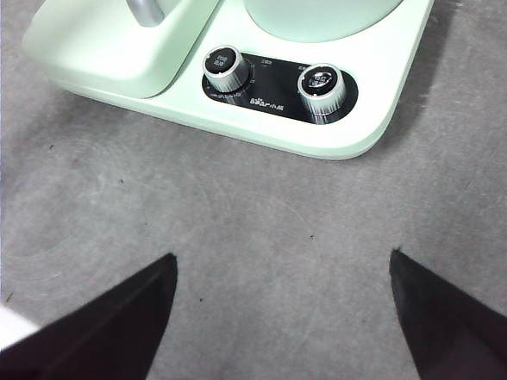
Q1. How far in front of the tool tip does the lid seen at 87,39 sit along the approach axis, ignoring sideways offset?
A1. 263 mm

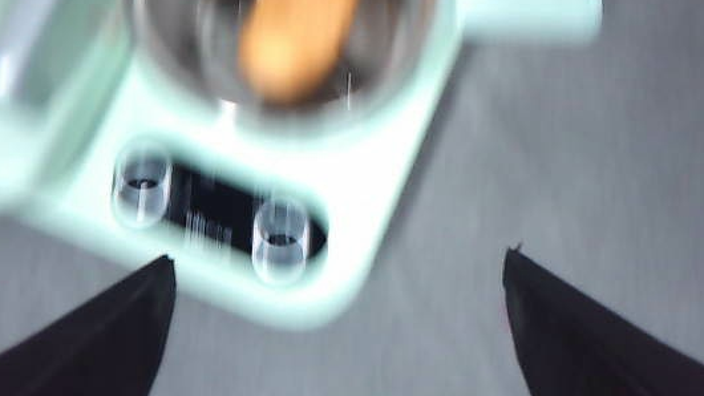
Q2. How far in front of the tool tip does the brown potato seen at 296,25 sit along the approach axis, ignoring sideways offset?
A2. 186 mm

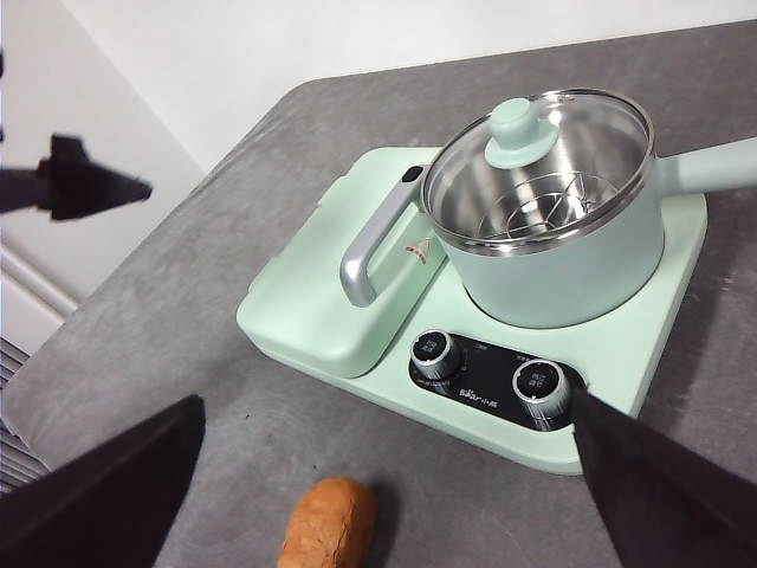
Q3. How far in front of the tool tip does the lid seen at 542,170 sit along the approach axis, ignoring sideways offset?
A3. 263 mm

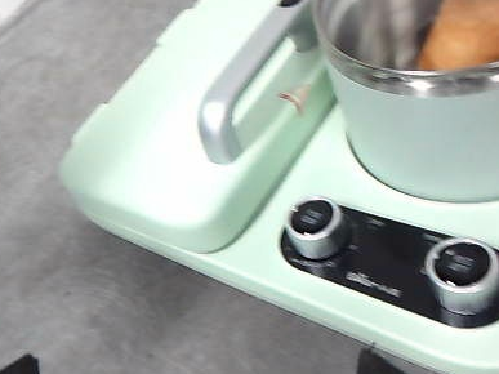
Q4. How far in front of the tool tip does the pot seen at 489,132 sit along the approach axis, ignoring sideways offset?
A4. 180 mm

